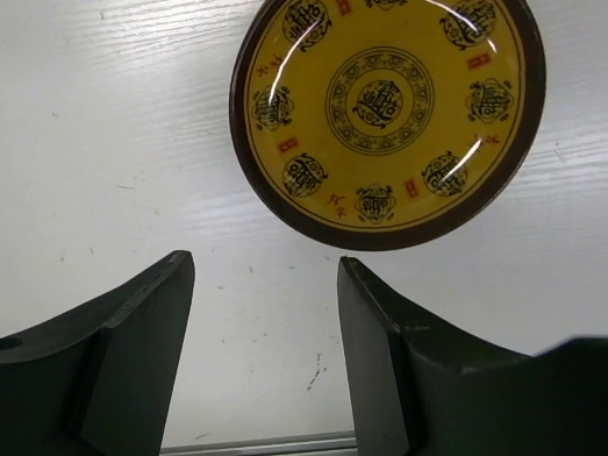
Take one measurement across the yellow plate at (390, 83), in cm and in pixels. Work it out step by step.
True size ≈ 14.9 cm
Opposite edges: (253, 23), (522, 158)
Apparent size = √((522 - 253)² + (158 - 23)²) = 301 px
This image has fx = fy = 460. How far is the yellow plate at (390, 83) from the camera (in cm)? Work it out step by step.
Depth = focal length × true size / apparent size = 460 × 14.9 / 301 = 22.8 cm
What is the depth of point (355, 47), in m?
0.218
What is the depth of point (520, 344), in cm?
32.4
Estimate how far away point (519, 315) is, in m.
0.312
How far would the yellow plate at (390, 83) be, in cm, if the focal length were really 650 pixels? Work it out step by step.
Depth = focal length × true size / apparent size = 650 × 14.9 / 301 = 32.2 cm
